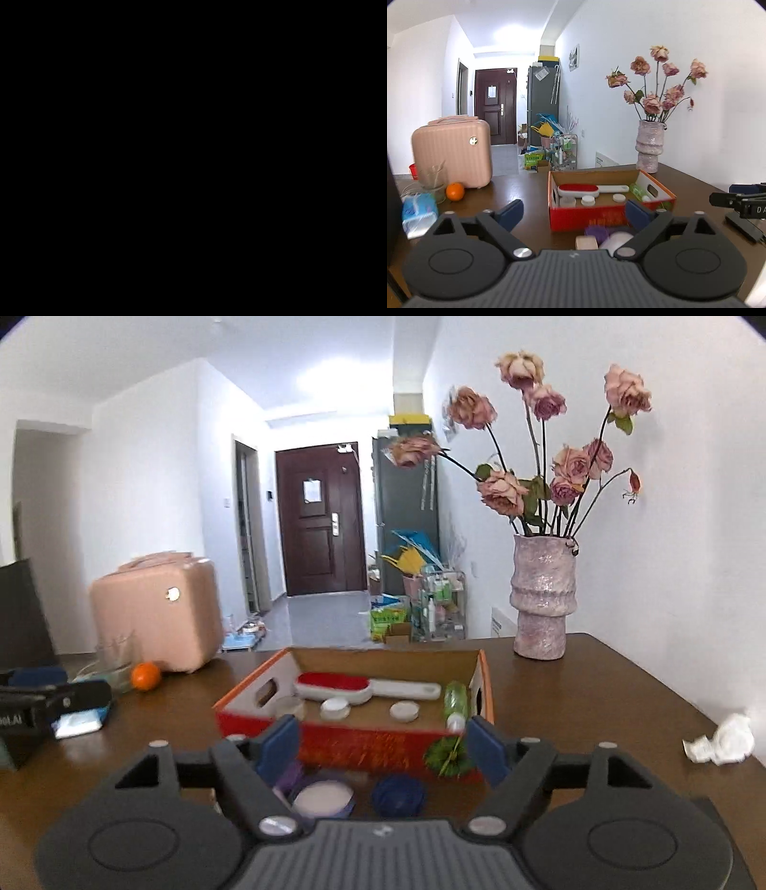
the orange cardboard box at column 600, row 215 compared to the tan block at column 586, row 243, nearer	The tan block.
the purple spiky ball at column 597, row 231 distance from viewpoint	36.4 cm.
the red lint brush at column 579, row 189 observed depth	55.4 cm.
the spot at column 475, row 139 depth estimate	50.5 cm.
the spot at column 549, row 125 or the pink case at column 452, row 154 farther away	The spot at column 549, row 125.
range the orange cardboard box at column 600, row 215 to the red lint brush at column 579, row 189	18.1 cm.
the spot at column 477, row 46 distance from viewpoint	325.3 cm.
